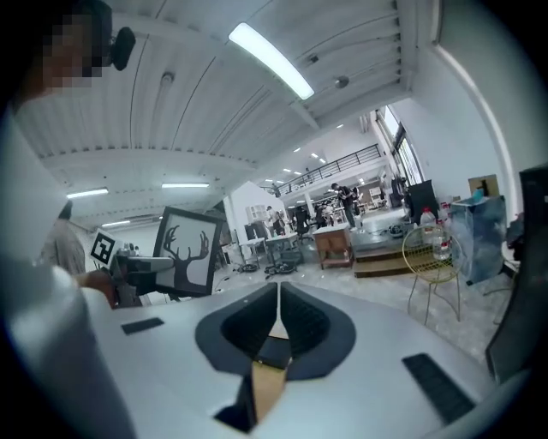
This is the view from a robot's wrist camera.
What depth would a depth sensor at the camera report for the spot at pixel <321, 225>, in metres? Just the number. 4.89
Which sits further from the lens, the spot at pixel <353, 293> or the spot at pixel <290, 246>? spot at pixel <290, 246>
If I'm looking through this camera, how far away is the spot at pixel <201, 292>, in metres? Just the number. 0.25
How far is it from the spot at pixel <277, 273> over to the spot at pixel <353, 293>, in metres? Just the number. 1.75
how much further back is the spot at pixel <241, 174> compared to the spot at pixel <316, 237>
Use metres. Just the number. 1.43
